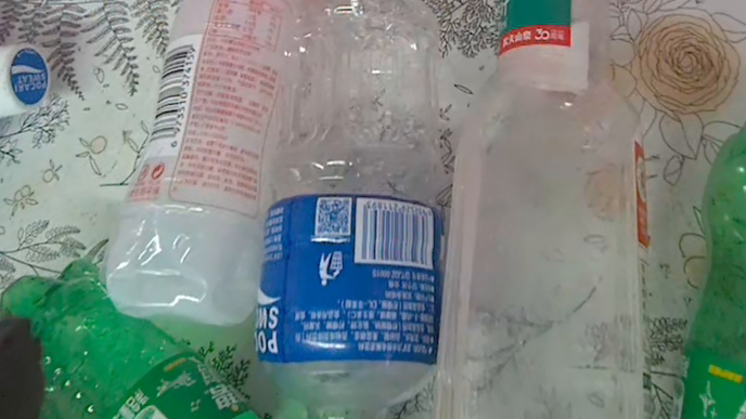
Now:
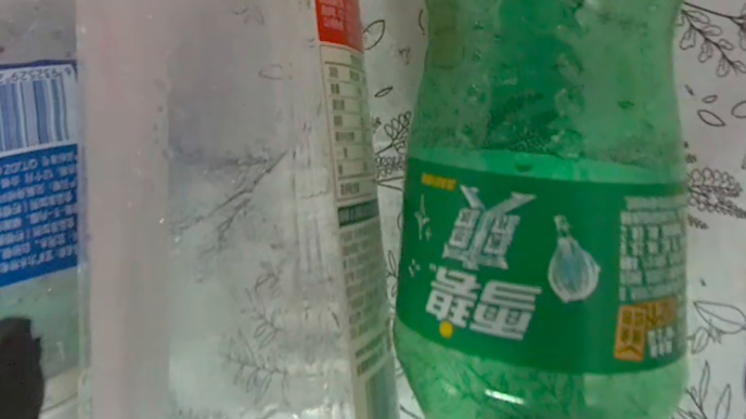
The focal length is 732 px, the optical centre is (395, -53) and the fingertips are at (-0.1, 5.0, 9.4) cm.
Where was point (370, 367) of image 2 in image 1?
out of view
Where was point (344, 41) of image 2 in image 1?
[644, 249]
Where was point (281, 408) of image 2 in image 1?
out of view
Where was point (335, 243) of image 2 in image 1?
[637, 404]
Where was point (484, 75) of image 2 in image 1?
out of view
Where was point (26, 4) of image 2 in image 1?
[412, 157]
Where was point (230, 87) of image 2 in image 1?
[565, 265]
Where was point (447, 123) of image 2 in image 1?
[729, 332]
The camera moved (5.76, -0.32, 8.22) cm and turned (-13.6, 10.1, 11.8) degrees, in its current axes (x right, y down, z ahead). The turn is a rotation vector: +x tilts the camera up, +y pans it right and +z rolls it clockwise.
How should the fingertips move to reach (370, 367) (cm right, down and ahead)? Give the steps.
In image 1: out of view, so can't triangulate
Estimated depth: about 14.9 cm
Right of the camera: about -0.5 cm
Down from the camera: about 8.0 cm
Offset = (right, down, depth) - fingertips = (-0.5, 8.0, 14.9) - (-0.1, 5.0, 9.4) = (-0.4, 3.0, 5.5) cm
Is that point where the fingertips would close? no
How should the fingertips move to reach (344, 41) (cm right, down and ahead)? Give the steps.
In image 1: (644, 249)
Lens distortion: small
Corrected for the turn = (644, 249) rotated by (13.6, -10.1, -11.8) degrees = (531, 15)
Parallax in x = 531 - 344 = 187 px
Pixels from centre = 531 - 395 = 136 px
Depth = (focal length * move right - pixels from centre * move ahead) / parallax = (732 * 5.76 - 136 * 8.22) / 187 = (4216.32 - 1117.92) / 187 = 3098.4 / 187 = 16.6 cm
Right of the camera = (x - centre x) * depth / focal length = (344 - 395) * 16.6 / 732 = -1.2 cm
Down from the camera = (y - centre y) * depth / focal length = (41 - (-53)) * 16.6 / 732 = 2.1 cm
Offset = (right, down, depth) - fingertips = (-1.2, 2.1, 16.6) - (-0.1, 5.0, 9.4) = (-1.1, -2.9, 7.2) cm
Is that point where the fingertips would close? no
